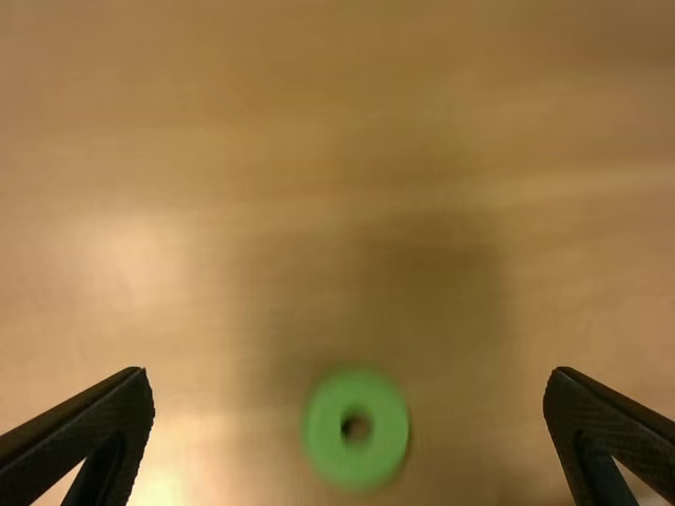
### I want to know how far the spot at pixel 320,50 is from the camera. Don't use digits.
Ten inches.

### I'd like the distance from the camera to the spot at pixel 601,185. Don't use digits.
Ten inches.

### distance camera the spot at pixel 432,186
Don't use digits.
Ten inches.

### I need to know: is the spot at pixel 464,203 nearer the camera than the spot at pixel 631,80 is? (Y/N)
Y.

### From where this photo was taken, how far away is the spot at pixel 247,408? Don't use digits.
Eight inches.

